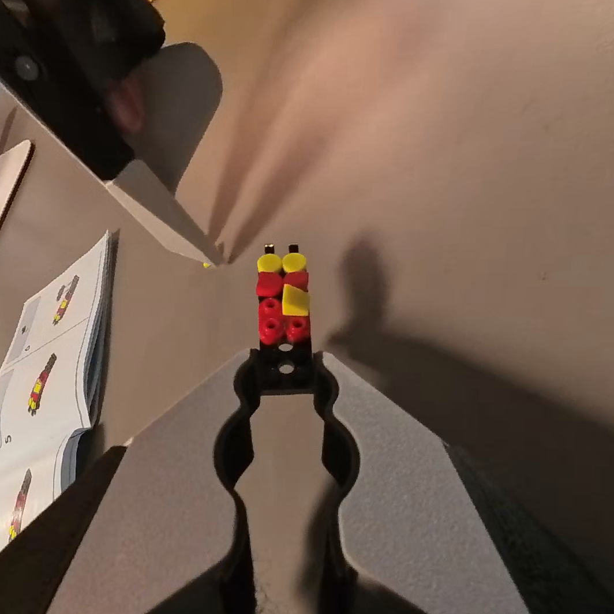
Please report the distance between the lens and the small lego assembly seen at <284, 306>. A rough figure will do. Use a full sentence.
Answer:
In this image, the depth of the small lego assembly seen at <284, 306> is roughly 15 centimeters.
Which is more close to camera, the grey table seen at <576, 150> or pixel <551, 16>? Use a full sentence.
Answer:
Between the grey table seen at <576, 150> and pixel <551, 16>, the one closer to the camera is the grey table seen at <576, 150>.
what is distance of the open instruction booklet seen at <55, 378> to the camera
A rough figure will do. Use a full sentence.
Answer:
The photo places the open instruction booklet seen at <55, 378> at a depth of 25 centimeters.
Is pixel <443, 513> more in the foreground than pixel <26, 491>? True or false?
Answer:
true
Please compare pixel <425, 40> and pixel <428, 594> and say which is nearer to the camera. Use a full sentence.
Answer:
Between pixel <425, 40> and pixel <428, 594>, the lens is nearest to pixel <428, 594>.
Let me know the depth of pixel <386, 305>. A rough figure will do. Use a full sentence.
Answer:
Pixel <386, 305> sits 16 centimeters from the camera.
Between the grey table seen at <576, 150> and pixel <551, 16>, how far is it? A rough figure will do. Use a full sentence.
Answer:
Taking depth into account, pixel <551, 16> and the grey table seen at <576, 150> are 6 centimeters apart.
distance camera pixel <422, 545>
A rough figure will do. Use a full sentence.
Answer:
The distance from the camera to pixel <422, 545> is 7 centimeters.
